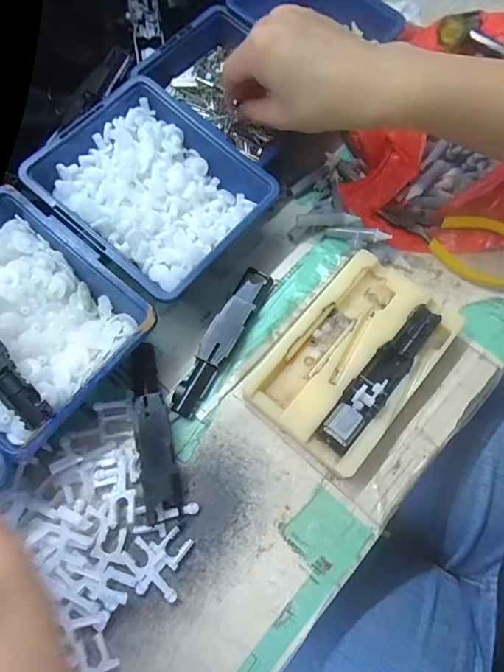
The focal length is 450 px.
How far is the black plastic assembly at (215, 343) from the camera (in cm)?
31.7
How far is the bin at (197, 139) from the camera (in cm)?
32.4
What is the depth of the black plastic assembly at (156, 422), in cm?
29.6
